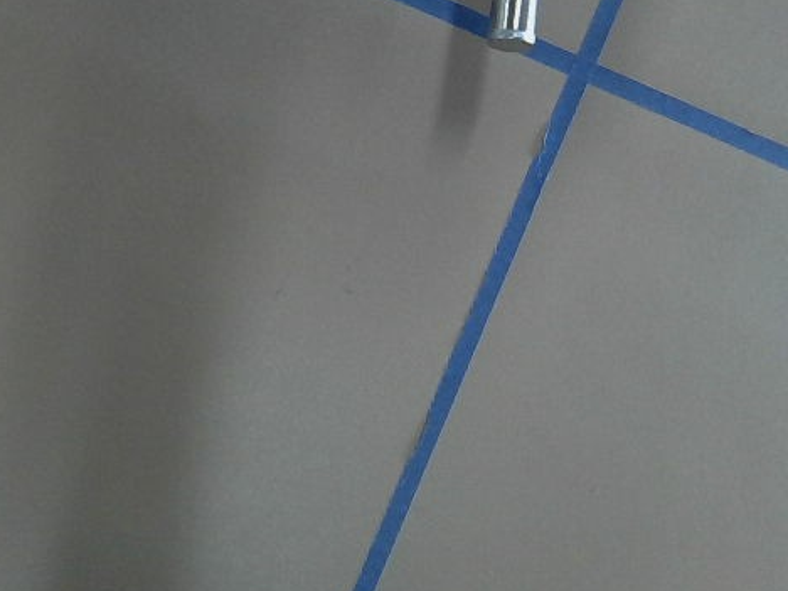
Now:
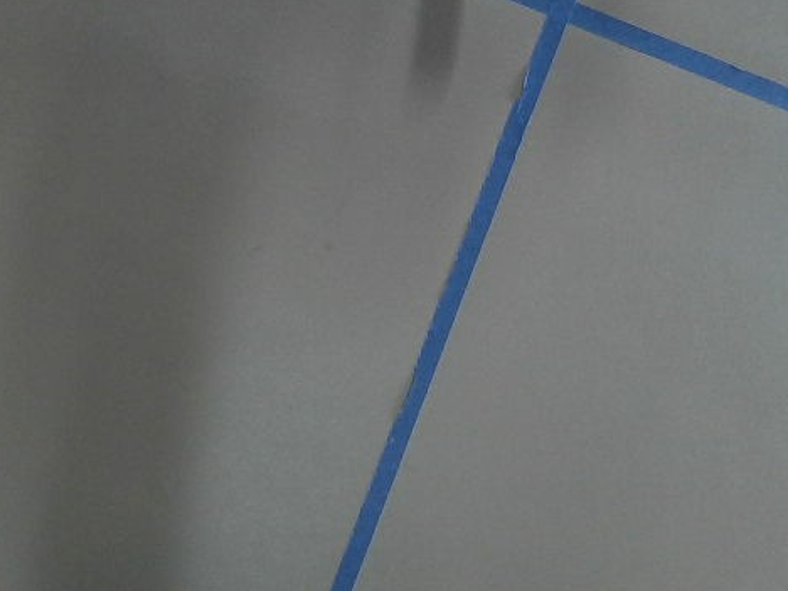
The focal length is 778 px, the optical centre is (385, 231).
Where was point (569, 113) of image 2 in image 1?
[587, 170]
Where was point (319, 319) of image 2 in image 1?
[336, 361]
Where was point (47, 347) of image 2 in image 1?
[72, 381]
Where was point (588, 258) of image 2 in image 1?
[600, 310]
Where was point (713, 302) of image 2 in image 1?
[719, 356]
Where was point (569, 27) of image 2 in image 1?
[589, 88]
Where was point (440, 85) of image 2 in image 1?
[462, 138]
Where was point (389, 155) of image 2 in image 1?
[411, 205]
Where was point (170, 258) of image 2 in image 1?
[195, 298]
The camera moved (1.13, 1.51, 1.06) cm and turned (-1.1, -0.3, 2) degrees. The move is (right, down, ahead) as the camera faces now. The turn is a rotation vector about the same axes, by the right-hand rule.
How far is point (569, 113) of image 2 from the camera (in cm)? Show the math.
In image 1: (587, 170)
Lens distortion: small
With the camera's turn undone = (587, 170) rotated by (1.1, 0.3, -2) degrees = (589, 148)
Disparity in y = 148 - 113 = 35 px
Pixels from centre = 148 - 231 = -83 px
Depth = (focal length · move down - pixels from centre · move ahead) / disparity = (778 · 1.51 - (-83) · 1.06) / 35 = (1174.78 - (-87.98)) / 35 = 1262.76 / 35 = 36.1 cm
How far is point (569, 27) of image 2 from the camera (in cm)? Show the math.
In image 1: (589, 88)
Lens distortion: small
With the camera's turn undone = (589, 88) rotated by (1.1, 0.3, -2) degrees = (589, 65)
Disparity in y = 65 - 27 = 38 px
Pixels from centre = 65 - 231 = -166 px
Depth = (focal length · move down - pixels from centre · move ahead) / disparity = (778 · 1.51 - (-166) · 1.06) / 38 = (1174.78 - (-175.96)) / 38 = 1350.74 / 38 = 35.5 cm
